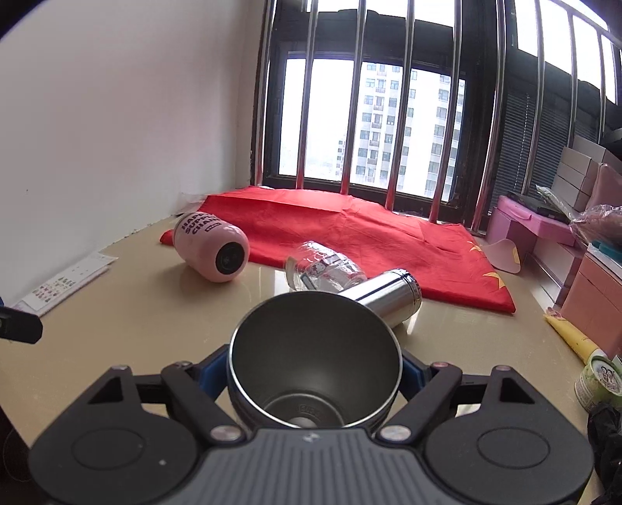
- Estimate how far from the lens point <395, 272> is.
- 32.6 cm
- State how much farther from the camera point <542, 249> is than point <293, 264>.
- 15.8 cm
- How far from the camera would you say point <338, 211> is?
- 57.0 cm
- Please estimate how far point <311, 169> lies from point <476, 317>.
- 63.3 cm
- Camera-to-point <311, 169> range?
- 80.8 cm
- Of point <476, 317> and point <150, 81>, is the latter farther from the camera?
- Yes
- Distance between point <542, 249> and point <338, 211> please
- 48.7 cm
